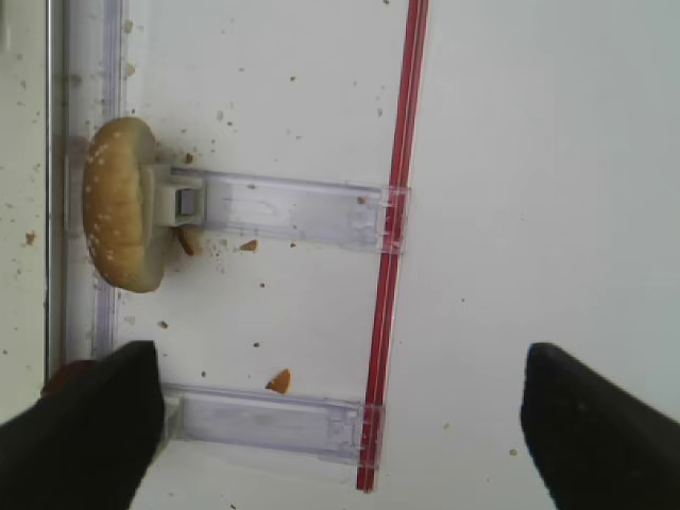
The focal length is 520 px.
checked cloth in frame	Nope
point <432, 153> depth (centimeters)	29
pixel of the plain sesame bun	<120, 203>
